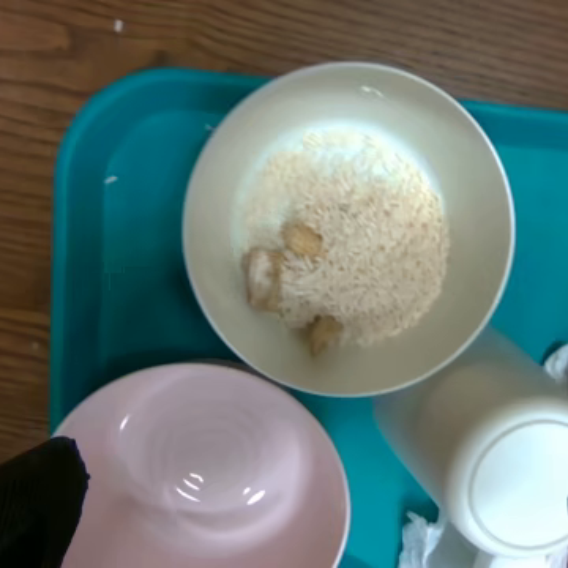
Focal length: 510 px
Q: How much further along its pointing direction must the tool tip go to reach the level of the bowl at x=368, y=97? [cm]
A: roughly 13.3 cm
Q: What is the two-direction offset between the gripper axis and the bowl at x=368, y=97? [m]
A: right: 0.015 m; up: 0.051 m
